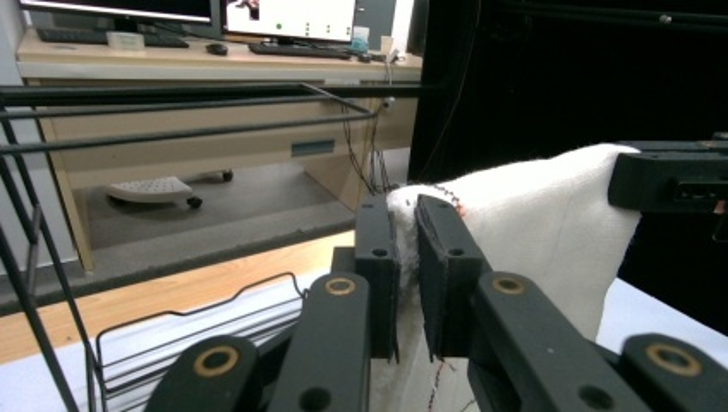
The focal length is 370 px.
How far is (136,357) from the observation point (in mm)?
364

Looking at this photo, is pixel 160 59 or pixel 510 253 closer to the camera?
pixel 510 253

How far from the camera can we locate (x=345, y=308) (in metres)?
0.062

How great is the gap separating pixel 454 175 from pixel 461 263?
5.440ft

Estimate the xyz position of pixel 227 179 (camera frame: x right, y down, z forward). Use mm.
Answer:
(-770, -152, 2092)

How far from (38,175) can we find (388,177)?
4.992 feet

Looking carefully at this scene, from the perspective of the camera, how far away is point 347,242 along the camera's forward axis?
0.617m

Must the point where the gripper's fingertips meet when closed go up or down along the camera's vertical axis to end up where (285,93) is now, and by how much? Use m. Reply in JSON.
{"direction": "up", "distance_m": 0.347}

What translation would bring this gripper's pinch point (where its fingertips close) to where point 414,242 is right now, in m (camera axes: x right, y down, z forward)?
(0.003, 0.002, -0.019)

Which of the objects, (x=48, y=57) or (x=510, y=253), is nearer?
(x=510, y=253)

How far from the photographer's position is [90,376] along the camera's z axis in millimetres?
323

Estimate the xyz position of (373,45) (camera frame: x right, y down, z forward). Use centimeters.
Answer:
(5.4, -98.1, 226.7)

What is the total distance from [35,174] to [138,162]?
274 mm

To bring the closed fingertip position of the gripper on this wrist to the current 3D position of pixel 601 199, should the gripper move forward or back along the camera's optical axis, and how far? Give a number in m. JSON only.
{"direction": "forward", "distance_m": 0.048}

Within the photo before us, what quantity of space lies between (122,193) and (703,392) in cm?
194.4

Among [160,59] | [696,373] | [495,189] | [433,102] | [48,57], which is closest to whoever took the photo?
[696,373]

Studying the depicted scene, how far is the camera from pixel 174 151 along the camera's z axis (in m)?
1.336

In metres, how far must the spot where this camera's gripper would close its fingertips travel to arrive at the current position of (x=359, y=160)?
1.698

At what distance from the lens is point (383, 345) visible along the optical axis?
0.084 metres

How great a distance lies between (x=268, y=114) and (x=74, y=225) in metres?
0.766

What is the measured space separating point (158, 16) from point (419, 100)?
1077mm

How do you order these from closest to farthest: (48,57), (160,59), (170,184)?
(48,57) → (160,59) → (170,184)

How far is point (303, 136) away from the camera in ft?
5.265

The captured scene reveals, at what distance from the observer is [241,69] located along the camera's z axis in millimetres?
1299

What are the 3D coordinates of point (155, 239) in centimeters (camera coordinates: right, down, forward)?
(-86.8, 13.8, 153.9)

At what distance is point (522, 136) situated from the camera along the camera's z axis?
4.913 feet

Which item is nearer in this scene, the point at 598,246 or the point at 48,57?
the point at 598,246
